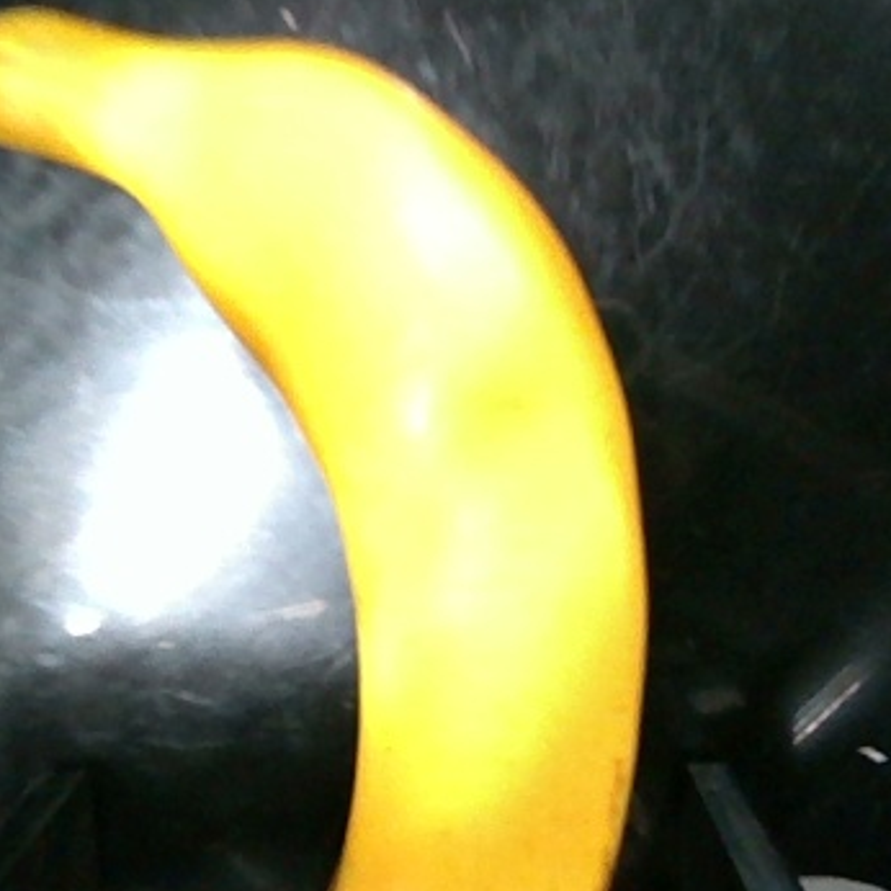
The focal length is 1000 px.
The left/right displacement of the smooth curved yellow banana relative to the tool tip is 0.5 cm right.
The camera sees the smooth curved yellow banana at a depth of 10.8 cm.
